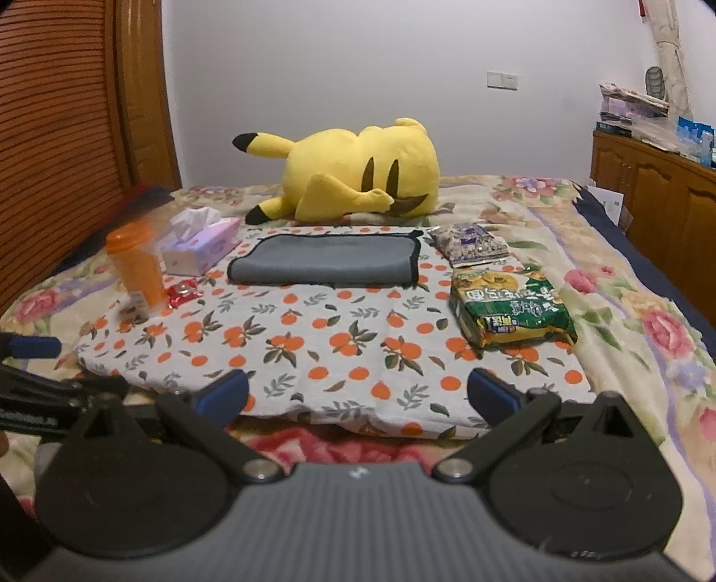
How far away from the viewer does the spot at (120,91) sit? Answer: It's 0.731 m away.
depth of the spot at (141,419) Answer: I'd say 0.074 m.
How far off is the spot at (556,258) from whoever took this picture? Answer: Roughly 0.570 m.
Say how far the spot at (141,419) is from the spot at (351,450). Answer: I get 0.259 m.
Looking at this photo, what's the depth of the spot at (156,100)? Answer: The camera is 1.483 m from the spot at (156,100).
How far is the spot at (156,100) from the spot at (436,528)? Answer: About 2.256 m, straight-line.
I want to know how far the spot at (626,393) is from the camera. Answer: 0.282 m.
